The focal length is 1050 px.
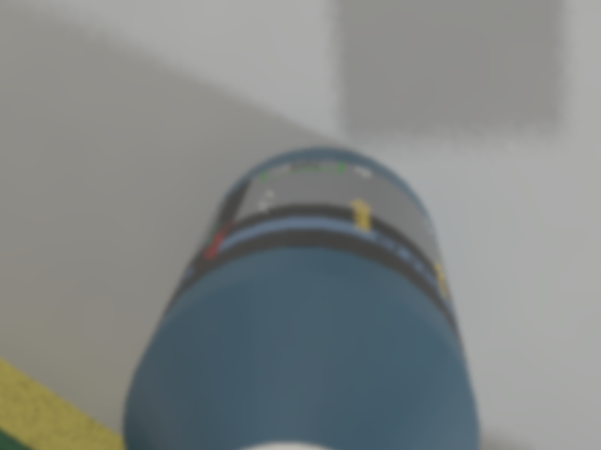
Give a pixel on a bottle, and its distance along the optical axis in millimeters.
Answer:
[303, 422], 142 millimeters

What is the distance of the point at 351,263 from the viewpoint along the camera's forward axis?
0.169m

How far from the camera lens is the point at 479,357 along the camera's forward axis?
265 mm

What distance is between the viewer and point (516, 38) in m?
0.243

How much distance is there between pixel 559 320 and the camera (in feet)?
0.857
